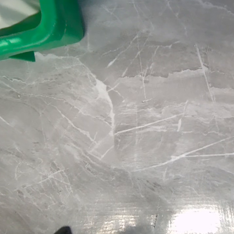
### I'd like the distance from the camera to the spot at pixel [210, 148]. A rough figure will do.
194 mm.

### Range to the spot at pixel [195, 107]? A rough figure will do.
196 mm.

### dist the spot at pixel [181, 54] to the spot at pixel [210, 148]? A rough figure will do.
87 mm.

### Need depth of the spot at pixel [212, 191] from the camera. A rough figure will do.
197 mm.

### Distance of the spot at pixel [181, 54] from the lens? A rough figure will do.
197 mm.

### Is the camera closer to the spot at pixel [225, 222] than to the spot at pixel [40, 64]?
Yes.

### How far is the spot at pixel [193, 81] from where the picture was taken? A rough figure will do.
195 mm.

